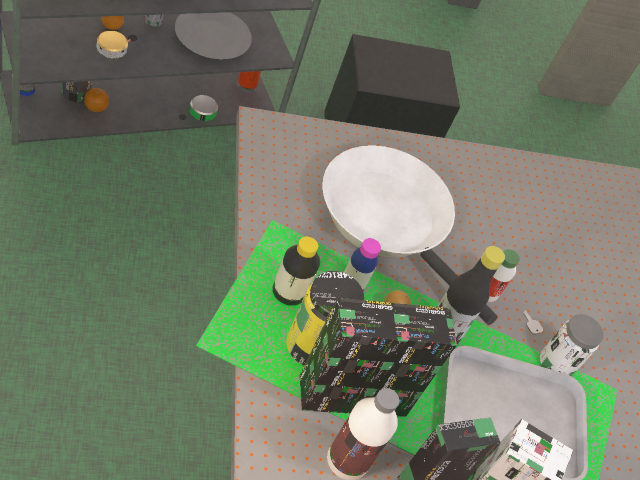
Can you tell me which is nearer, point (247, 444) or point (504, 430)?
point (247, 444)

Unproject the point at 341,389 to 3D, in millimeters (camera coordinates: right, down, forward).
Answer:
(31, 213, 1353)

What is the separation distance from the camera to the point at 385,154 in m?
1.72

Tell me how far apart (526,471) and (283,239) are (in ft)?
1.83

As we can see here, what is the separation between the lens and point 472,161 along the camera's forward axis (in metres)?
1.82

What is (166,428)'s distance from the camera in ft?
7.54

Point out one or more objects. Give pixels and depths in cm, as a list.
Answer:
- pan [392,205]: 169.1 cm
- tray [515,399]: 150.4 cm

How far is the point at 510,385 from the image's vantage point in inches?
59.78

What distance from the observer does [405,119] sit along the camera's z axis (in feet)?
9.23

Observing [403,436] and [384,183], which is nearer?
[403,436]

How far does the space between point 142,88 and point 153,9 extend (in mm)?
488

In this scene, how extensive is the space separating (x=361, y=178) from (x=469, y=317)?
1.260 feet

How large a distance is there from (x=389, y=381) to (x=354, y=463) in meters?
0.12

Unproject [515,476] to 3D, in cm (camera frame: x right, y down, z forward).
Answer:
(26.2, 31.7, 127.6)

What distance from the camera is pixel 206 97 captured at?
9.693ft

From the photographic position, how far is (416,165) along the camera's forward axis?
1.72m

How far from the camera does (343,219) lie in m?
1.64

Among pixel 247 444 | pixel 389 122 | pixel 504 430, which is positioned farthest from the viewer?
pixel 389 122
